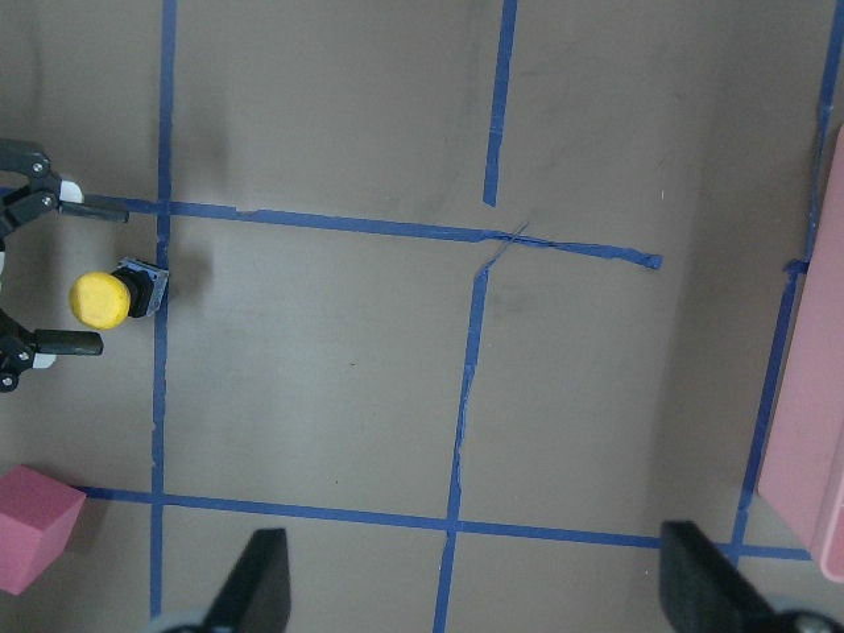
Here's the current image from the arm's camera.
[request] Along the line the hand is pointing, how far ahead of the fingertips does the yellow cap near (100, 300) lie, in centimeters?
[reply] 23.7
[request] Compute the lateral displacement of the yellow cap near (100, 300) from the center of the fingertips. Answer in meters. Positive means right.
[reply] -0.223
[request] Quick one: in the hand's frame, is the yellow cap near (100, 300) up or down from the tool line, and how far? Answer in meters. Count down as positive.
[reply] -0.045
